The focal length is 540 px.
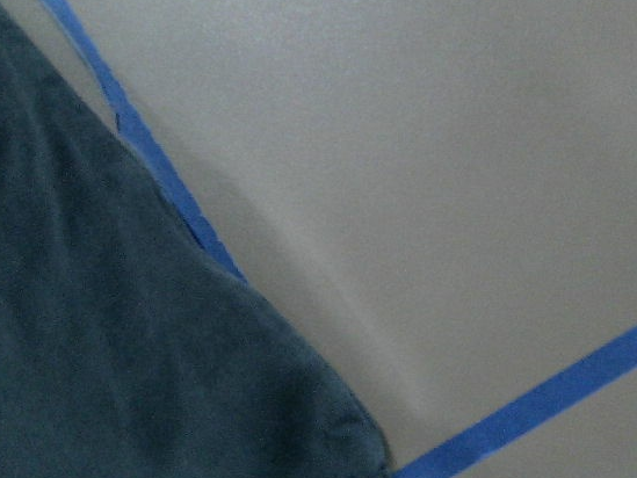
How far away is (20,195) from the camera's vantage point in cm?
17.8

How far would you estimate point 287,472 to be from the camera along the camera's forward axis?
0.161m

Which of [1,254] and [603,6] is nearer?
[603,6]

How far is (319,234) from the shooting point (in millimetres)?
168

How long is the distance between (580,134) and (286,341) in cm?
10.7

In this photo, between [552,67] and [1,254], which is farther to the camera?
[1,254]

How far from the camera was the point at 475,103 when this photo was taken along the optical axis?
0.161 m

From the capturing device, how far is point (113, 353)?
17.2cm

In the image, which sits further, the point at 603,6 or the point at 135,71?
the point at 135,71

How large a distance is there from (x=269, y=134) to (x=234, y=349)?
0.224 ft

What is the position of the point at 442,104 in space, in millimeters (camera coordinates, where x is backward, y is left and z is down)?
(-163, -38, -41)

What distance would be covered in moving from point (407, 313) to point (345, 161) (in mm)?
51

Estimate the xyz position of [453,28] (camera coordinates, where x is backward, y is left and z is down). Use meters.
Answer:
(-0.162, -0.041, -0.064)

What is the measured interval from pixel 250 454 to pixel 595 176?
132 millimetres

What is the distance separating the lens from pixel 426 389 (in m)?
0.162

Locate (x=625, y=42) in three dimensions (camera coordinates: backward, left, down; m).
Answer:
(-0.155, -0.090, -0.057)

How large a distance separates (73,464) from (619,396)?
169 mm

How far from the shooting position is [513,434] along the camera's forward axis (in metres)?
0.158

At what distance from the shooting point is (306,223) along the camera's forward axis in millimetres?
168

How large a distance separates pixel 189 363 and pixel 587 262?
0.123 meters

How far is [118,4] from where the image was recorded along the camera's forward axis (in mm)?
177
